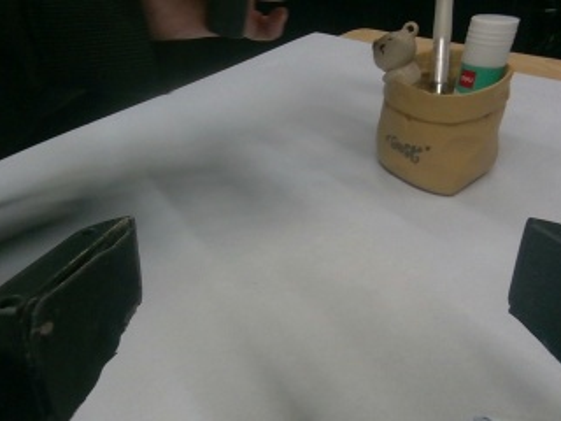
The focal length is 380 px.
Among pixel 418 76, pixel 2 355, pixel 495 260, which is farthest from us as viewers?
pixel 418 76

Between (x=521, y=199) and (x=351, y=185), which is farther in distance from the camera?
(x=351, y=185)

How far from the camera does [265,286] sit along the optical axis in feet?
0.77

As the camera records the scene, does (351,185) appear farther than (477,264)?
Yes

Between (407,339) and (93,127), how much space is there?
44.4cm

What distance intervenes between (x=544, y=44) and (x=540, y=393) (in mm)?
1782

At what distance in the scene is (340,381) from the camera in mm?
182

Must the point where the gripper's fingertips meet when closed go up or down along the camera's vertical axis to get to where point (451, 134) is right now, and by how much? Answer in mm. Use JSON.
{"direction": "up", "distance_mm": 54}

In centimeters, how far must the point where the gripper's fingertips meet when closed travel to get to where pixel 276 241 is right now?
15.2

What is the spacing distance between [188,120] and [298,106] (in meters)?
0.13

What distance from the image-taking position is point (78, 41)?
0.705 ft

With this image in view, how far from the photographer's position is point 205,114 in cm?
44.5

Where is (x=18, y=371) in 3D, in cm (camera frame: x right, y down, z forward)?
(-3.8, 2.3, 5.6)

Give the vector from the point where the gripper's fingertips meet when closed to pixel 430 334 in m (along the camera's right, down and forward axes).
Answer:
(0.065, 0.056, 0.079)

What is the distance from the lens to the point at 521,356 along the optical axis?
0.17 meters

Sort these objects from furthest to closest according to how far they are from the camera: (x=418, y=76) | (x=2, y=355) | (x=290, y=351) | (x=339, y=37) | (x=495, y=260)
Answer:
(x=339, y=37) → (x=418, y=76) → (x=495, y=260) → (x=290, y=351) → (x=2, y=355)

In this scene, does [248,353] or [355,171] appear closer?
[248,353]

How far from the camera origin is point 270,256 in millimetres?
252

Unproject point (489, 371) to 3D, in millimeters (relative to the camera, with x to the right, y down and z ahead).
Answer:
(96, 73, 172)

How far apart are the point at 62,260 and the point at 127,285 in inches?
0.68

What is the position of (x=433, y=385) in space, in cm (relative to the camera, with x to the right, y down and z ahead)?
(7.0, 8.0, 17.2)

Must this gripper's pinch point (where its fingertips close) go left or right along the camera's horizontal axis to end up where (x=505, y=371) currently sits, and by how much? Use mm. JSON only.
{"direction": "right", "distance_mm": 92}

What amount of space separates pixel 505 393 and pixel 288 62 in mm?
470

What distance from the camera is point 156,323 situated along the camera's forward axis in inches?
8.95

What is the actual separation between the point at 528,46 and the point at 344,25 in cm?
71.9

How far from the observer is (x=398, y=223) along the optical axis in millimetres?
254

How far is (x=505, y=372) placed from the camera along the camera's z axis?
0.17 metres
